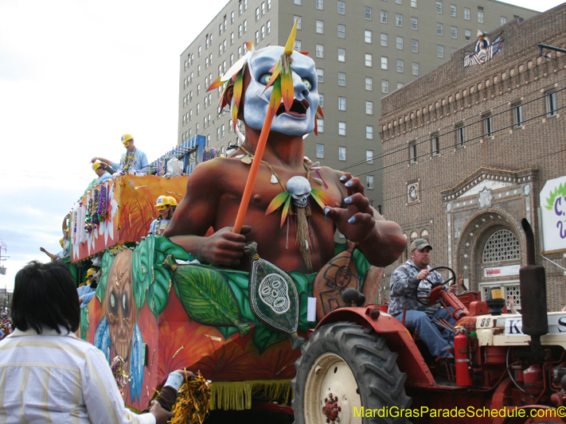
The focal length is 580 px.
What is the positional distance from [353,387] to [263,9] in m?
48.9

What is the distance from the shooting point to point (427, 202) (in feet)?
97.6

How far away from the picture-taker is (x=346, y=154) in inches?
1892

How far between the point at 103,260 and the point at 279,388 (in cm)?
266

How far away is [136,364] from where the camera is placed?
500 centimetres

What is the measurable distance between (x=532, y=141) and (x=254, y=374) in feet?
74.9

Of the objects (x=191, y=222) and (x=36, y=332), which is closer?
(x=36, y=332)

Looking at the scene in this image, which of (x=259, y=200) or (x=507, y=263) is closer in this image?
(x=259, y=200)

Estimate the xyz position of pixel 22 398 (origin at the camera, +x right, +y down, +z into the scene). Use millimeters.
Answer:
(-843, 606, 1889)

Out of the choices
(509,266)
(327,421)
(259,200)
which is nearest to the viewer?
(327,421)

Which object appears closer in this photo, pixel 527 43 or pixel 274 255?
pixel 274 255

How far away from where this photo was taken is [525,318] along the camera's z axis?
321 centimetres

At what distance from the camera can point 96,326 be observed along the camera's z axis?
21.3ft

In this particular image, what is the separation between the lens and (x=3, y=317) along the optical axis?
2900 cm

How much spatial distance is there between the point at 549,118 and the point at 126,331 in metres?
22.7

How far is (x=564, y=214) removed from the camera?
1211cm

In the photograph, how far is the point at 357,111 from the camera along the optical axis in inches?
1928

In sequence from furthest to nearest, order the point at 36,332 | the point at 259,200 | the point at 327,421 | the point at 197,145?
the point at 197,145
the point at 259,200
the point at 327,421
the point at 36,332

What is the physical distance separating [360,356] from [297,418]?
0.85m

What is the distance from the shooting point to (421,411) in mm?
3939

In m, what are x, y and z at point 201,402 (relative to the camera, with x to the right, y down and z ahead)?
(-0.41, 0.95, 2.90)

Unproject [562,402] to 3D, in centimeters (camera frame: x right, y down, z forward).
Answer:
(151, 103, 314)

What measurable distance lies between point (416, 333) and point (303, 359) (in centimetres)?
86
